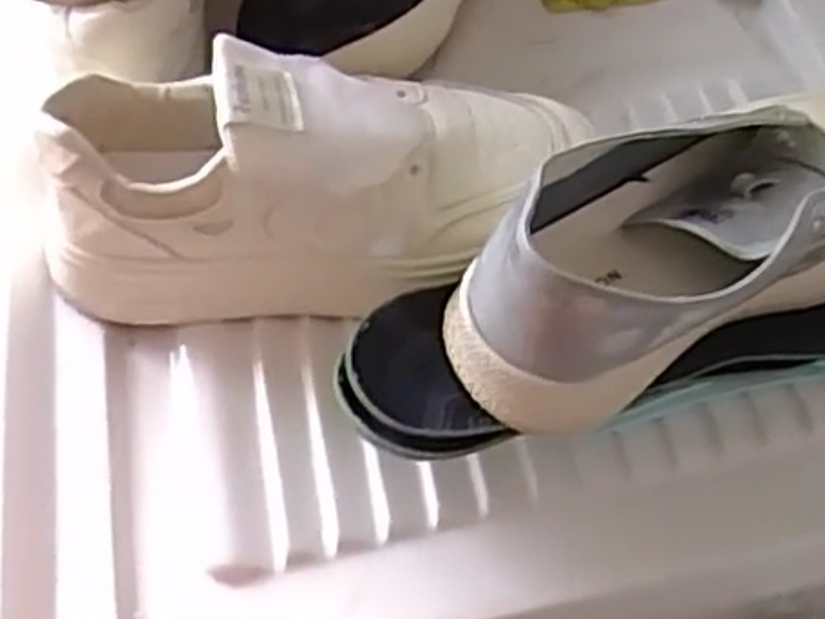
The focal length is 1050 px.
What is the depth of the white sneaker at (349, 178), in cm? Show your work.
Opposite edges: (41, 157), (591, 136)
Actual size across the line of sight: about 24.8 cm
Apparent size = sqrt((591 - 41)^2 + (157 - 136)^2) = 550 px
Depth = focal length * actual size / apparent size = 1050 * 24.8 / 550 = 47.3 cm
